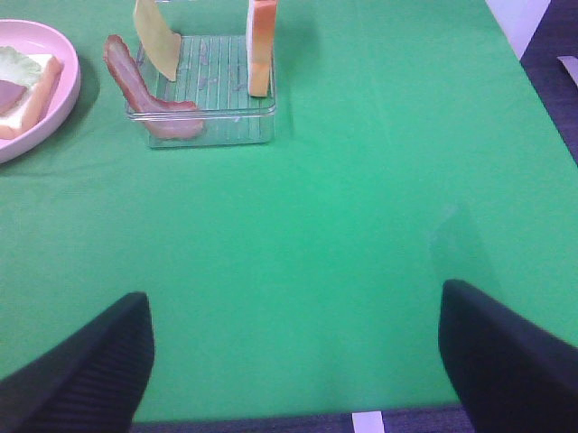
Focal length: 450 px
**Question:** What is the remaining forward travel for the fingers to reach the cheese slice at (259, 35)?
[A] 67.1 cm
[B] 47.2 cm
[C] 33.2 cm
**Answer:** C

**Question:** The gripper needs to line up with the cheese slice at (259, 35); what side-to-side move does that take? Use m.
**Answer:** 0.019 m to the left

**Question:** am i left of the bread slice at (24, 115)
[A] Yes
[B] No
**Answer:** B

